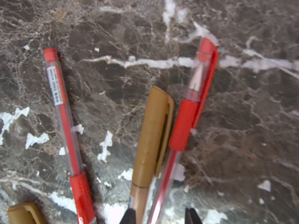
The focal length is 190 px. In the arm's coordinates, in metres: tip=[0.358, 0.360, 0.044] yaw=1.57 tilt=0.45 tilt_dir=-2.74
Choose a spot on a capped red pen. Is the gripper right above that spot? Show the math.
Capped red pen: pixel (169, 175)
Spot straight below the gripper: (165, 175)
Error right in the picture ≈ 0.002 m
Error up in the picture ≈ 0.000 m
Picture right, in the arm's axes = (cos(yaw), sin(yaw)) = (cos(1.57), sin(1.57)) = (0.001, 1.000)
Picture up, in the arm's axes = (-sin(yaw), cos(yaw)) = (-1.000, 0.001)
Move = error right × picture right + error up × picture up = 0.002 × (0.001, 1.000) + 0.000 × (-1.000, 0.001) = (0.000, 0.002) m
New position = tip + move = (0.358, 0.360) + (0.000, 0.002) = (0.358, 0.362) m
Length of the move = √(0.000² + 0.002²) = 0.002 m
Lined up (within 0.02 m)? 0.002 < 0.02, so yes
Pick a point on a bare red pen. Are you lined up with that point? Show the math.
Bare red pen: pixel (63, 115)
Spot straight below the gripper: (165, 175)
Error right in the picture ≈ -0.071 m
Error up in the picture ≈ 0.034 m
Picture right, in the arm's axes = (cos(yaw), sin(yaw)) = (cos(1.57), sin(1.57)) = (0.001, 1.000)
Picture up, in the arm's axes = (-sin(yaw), cos(yaw)) = (-1.000, 0.001)
Move = error right × picture right + error up × picture up = -0.071 × (0.001, 1.000) + 0.034 × (-1.000, 0.001) = (-0.034, -0.071) m
New position = tip + move = (0.358, 0.360) + (-0.034, -0.071) = (0.324, 0.289) m
Length of the move = √((-0.034)² + (-0.071)²) = 0.079 m
Lined up (within 0.02 m)? 0.079 ≥ 0.02, so no
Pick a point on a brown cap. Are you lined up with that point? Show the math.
Brown cap: pixel (153, 135)
Spot straight below the gripper: (165, 175)
Error right in the picture ≈ -0.007 m
Error up in the picture ≈ 0.025 m
Picture right, in the arm's axes = (cos(yaw), sin(yaw)) = (cos(1.57), sin(1.57)) = (0.001, 1.000)
Picture up, in the arm's axes = (-sin(yaw), cos(yaw)) = (-1.000, 0.001)
Move = error right × picture right + error up × picture up = -0.007 × (0.001, 1.000) + 0.025 × (-1.000, 0.001) = (-0.025, -0.007) m
New position = tip + move = (0.358, 0.360) + (-0.025, -0.007) = (0.333, 0.353) m
Length of the move = √((-0.025)² + (-0.007)²) = 0.026 m
Lined up (within 0.02 m)? 0.026 ≥ 0.02, so no
